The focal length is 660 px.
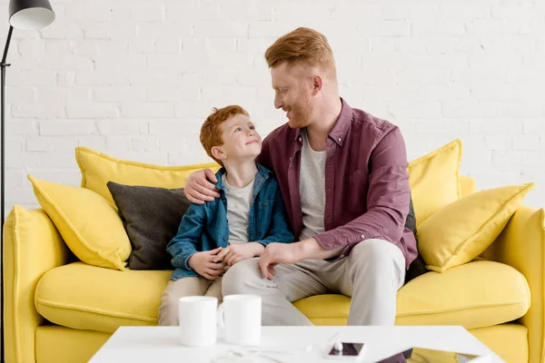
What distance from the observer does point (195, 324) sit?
51.5 inches

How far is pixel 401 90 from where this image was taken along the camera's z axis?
10.3 feet

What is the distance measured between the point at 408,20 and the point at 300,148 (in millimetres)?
1210

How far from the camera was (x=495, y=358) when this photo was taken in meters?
1.24

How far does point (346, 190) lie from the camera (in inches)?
86.9

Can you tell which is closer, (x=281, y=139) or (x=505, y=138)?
(x=281, y=139)

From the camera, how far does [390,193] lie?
204 centimetres

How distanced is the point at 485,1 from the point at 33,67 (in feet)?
7.17

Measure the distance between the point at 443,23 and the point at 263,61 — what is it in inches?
34.8

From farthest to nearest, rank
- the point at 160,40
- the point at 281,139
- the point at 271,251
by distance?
the point at 160,40 → the point at 281,139 → the point at 271,251

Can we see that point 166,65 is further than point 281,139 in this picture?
Yes

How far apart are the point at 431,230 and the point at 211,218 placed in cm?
78

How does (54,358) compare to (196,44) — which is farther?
(196,44)

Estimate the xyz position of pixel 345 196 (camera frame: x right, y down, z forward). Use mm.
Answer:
(246, 50, 2207)

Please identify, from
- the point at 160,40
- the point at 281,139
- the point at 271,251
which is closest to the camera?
the point at 271,251

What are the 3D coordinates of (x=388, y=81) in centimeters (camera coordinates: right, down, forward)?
(56, -48, 315)

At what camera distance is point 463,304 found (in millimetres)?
2029

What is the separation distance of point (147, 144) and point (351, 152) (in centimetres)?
126

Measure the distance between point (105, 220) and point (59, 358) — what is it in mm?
509

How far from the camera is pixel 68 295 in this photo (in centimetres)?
208

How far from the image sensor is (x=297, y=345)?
1.31 metres

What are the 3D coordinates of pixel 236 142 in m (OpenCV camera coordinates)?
(-0.13, -0.14, 2.29)

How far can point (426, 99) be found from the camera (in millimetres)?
3156
